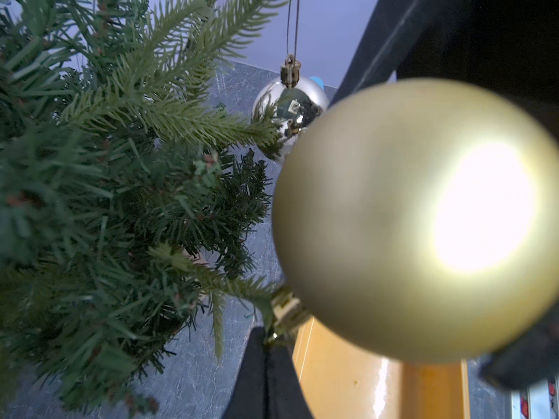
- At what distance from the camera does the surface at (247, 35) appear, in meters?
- 0.113 m
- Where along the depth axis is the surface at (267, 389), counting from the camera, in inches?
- 2.6 in
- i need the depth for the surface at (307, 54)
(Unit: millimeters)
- 574 mm
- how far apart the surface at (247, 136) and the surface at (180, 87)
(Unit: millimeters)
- 45 mm
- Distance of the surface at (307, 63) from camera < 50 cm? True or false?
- false
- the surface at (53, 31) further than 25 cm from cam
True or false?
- false
